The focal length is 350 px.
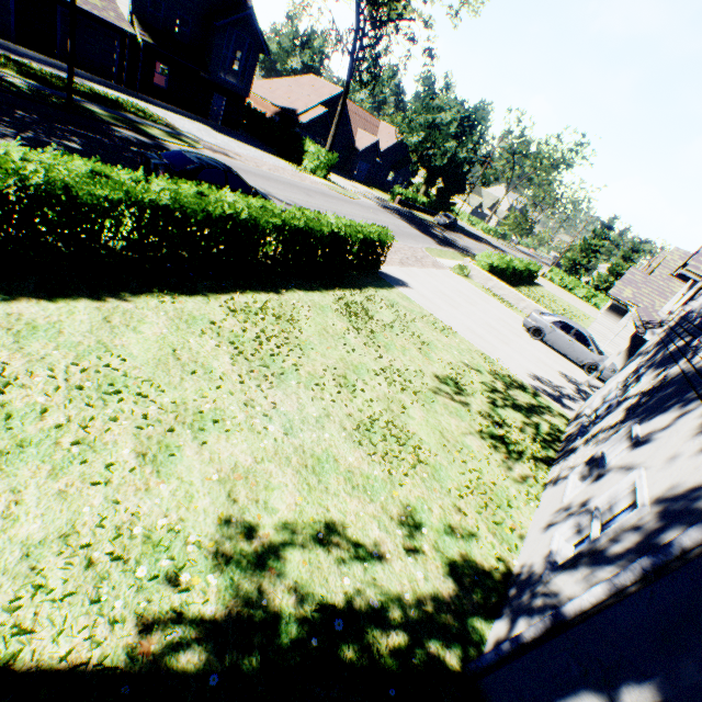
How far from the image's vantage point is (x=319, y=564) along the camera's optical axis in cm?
436

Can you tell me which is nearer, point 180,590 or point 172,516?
point 180,590

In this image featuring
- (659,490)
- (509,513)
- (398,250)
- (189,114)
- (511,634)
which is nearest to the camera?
(659,490)

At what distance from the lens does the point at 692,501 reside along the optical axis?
315 cm

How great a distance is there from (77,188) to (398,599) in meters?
8.24

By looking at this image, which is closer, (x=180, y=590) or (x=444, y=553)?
(x=180, y=590)

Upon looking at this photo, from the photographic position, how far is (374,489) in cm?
569

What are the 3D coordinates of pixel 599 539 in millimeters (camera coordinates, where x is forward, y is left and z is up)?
(3943, -2791, -2113)

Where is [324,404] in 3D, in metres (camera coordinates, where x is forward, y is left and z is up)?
(6.86, 0.53, -1.04)

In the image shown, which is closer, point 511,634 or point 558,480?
point 511,634

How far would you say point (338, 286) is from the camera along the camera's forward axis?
12297mm

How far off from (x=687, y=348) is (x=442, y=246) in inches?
1057

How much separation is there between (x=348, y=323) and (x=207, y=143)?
66.2 ft

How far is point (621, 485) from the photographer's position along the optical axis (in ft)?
14.8

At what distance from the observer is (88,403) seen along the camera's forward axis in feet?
15.6

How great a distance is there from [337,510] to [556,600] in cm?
277

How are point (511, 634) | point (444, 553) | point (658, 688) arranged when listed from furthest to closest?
point (444, 553) > point (511, 634) > point (658, 688)

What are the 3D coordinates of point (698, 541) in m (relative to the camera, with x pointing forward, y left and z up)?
(2.63, -2.60, -1.43)

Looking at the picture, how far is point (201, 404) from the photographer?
557 centimetres

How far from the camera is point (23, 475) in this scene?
3.77 m

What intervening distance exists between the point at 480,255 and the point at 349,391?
21143 millimetres

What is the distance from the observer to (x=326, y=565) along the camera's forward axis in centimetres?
438

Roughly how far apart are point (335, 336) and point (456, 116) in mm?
46427
